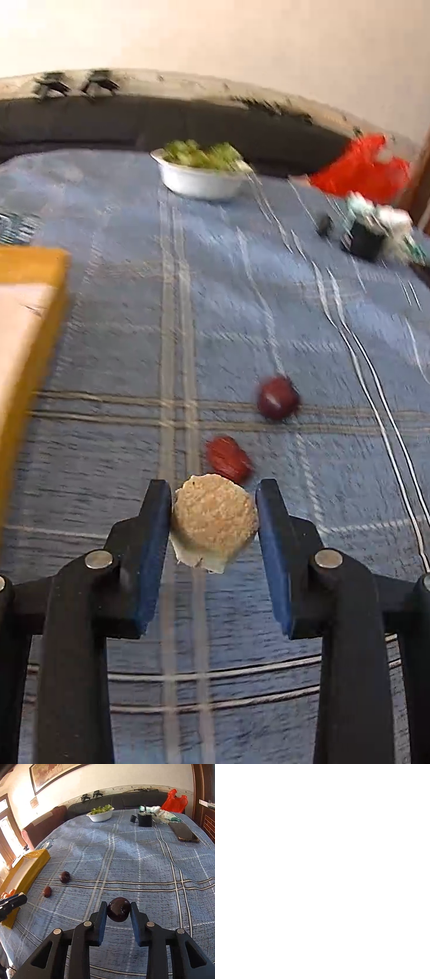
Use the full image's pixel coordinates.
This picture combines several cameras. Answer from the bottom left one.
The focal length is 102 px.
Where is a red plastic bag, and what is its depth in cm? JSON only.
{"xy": [174, 801], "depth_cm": 70.0}
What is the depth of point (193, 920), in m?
0.11
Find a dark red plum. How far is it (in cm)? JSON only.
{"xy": [65, 877], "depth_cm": 21.1}
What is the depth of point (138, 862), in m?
0.23
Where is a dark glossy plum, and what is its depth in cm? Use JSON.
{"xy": [118, 909], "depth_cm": 10.5}
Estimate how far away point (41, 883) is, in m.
0.24
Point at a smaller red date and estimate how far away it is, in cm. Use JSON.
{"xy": [47, 891], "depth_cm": 19.5}
